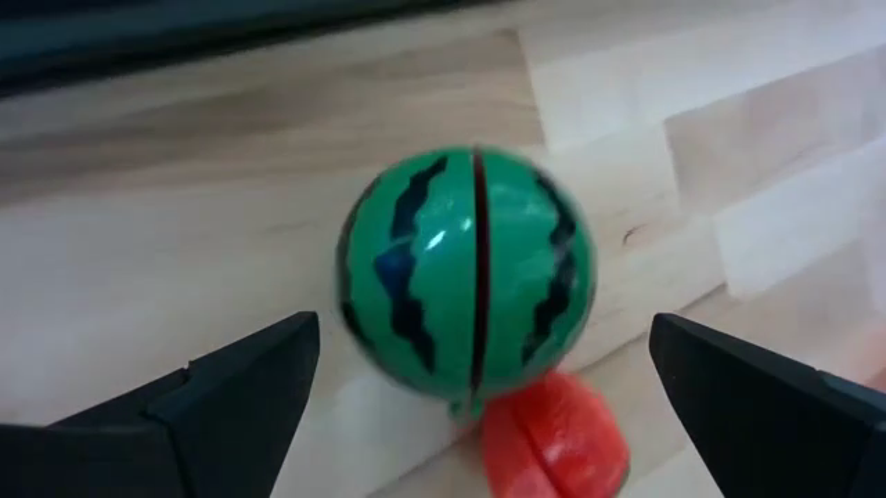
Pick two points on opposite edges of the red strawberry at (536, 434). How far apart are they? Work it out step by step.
Physical size ≈ 4.1 cm
Opposite edges: (481, 434), (622, 434)
Size in pixels = 622 − 481 = 141 px
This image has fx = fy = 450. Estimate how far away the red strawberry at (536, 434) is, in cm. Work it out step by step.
Distance = focal length × physical size ÷ size in pixels = 450 × 4.1 ÷ 141 = 13.1 cm
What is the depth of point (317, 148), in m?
0.13
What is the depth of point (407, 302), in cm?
8.6
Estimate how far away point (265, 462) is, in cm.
8.2
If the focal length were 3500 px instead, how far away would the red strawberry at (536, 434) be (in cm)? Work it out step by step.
Distance = focal length × physical size ÷ size in pixels = 3500 × 4.1 ÷ 141 = 101.8 cm
